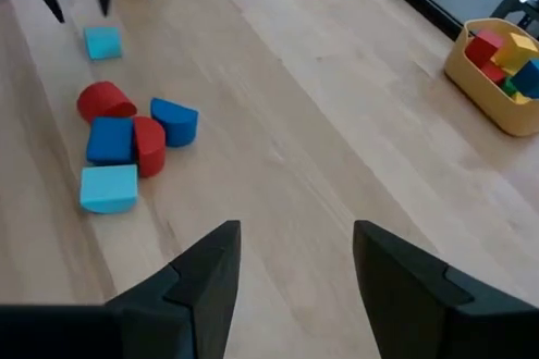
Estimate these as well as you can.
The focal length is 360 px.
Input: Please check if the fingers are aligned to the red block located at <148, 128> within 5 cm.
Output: nope
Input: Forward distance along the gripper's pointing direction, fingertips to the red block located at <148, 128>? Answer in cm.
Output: 16.3 cm
